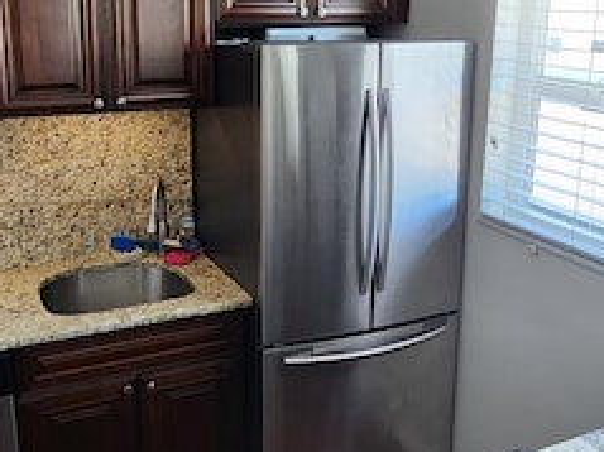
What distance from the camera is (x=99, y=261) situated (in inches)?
118

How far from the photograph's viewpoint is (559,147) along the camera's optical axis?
8.08 feet

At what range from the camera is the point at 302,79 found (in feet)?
8.00

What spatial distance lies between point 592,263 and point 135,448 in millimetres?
1609

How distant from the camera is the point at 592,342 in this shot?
2421 mm

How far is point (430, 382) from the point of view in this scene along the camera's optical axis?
3.02 m

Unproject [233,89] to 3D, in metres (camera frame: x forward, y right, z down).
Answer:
(2.60, -0.22, -0.45)

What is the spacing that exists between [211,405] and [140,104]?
107 cm

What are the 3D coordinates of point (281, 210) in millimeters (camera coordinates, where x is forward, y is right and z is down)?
(2540, -63, -51)

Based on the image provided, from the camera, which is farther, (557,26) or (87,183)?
(87,183)

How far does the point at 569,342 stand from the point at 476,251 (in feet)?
1.71

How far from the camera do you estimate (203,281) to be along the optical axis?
9.27ft

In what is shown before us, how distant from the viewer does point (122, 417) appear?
2637mm

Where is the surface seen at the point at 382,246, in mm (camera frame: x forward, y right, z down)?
(2734, 283, 68)

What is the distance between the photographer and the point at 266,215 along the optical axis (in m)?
2.53

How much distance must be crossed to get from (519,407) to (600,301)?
61 cm

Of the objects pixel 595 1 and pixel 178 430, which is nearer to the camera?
pixel 595 1

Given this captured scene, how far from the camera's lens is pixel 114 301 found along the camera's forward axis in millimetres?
3029

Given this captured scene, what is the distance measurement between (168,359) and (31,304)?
0.48 m

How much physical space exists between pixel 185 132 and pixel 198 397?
1.02m

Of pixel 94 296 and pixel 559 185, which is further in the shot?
pixel 94 296
